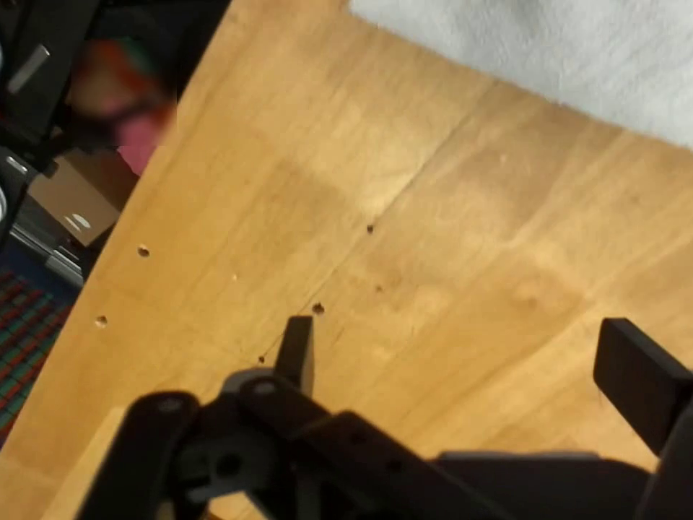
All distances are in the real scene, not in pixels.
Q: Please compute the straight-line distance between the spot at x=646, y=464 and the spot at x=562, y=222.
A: 0.237 metres
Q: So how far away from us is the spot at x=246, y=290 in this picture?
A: 0.389 metres
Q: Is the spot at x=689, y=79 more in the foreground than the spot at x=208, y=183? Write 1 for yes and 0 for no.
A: 1
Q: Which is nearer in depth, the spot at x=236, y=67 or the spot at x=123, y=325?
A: the spot at x=236, y=67
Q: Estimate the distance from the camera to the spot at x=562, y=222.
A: 0.329 metres
